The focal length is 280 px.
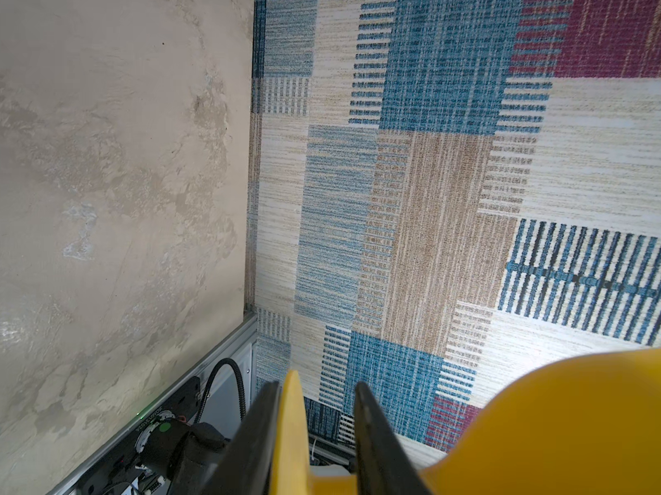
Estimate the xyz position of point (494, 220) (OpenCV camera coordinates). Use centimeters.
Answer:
(28.4, -4.5, 49.8)

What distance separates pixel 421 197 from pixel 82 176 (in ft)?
1.63

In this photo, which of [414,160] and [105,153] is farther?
[414,160]

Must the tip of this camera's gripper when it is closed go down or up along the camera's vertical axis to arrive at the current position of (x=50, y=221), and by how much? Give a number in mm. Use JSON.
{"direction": "up", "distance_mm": 72}

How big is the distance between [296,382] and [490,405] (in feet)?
0.23

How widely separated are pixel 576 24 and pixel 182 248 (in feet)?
2.17

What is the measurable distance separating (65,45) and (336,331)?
0.60m

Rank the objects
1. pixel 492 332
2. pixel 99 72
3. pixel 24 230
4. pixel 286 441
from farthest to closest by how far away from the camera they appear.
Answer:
pixel 492 332 > pixel 99 72 > pixel 24 230 > pixel 286 441

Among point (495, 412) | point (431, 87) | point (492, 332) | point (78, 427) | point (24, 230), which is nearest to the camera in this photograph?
point (495, 412)

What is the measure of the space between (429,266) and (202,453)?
458mm

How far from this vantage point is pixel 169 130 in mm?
362

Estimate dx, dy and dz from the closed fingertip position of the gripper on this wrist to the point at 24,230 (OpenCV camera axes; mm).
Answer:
(-272, -62, 141)

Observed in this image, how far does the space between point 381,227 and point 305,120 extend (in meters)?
0.26

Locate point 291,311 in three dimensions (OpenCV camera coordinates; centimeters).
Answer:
(-9.8, 14.3, 67.3)

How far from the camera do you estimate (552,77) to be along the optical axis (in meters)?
0.43

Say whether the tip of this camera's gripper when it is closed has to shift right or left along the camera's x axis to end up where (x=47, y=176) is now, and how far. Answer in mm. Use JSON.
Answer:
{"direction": "left", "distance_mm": 260}

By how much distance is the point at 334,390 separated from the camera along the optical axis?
0.69 meters

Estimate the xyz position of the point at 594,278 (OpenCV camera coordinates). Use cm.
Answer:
(42.4, 4.6, 47.4)

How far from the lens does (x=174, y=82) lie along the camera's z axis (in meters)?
0.35

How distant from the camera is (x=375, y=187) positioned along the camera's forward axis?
0.55 meters

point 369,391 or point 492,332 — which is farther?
point 492,332

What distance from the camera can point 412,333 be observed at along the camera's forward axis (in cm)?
58.9

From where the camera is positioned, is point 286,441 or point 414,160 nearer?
point 286,441

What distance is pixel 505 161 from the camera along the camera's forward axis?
1.557ft

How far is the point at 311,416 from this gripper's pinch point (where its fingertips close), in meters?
0.73

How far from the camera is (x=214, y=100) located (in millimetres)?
430

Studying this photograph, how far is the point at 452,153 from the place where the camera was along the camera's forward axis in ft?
1.63
